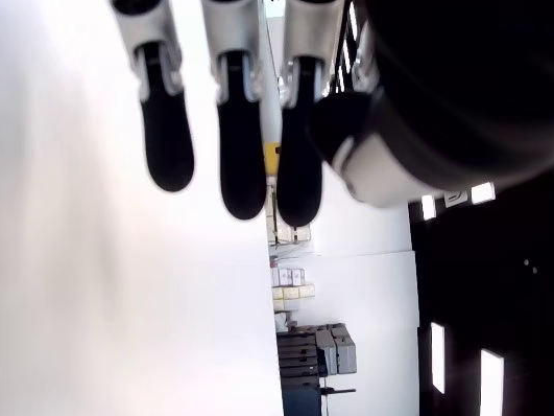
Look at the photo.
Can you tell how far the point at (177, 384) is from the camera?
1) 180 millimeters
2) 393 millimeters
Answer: 1
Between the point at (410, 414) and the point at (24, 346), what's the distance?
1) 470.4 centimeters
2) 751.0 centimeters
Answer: 1
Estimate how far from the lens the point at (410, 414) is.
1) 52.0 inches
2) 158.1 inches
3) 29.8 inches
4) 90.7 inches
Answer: 2
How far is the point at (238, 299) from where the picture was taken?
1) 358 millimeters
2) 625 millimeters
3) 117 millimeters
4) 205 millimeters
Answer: 1
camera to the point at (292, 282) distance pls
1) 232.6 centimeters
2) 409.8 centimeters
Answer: 2
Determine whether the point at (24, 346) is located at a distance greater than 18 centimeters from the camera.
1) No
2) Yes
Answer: 1
